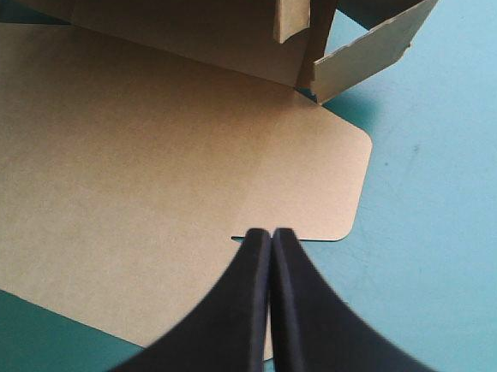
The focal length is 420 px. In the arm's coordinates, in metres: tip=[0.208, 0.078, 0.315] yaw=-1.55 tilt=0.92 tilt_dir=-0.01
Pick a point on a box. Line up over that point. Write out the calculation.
Box: at (146, 158)
Spot straight below the gripper: (251, 355)
Gap right in the picture ≈ -0.107 m
Gap up in the picture ≈ 0.170 m
Picture right, in the arm's axes = (cos(yaw), sin(yaw)) = (cos(-1.55), sin(-1.55)) = (0.021, -1.000)
Picture up, in the arm's axes = (-sin(yaw), cos(yaw)) = (1.000, 0.021)
Move = gap right × picture right + gap up × picture up = -0.107 × (0.021, -1.000) + 0.170 × (1.000, 0.021) = (0.168, 0.111) m
Target = tip + move = (0.208, 0.078) + (0.168, 0.111) = (0.376, 0.189) m
Distance to move = √(0.168² + 0.111²) = 0.201 m
Lined up to begin with (within 0.02 m)? 0.201 ≥ 0.02, so no
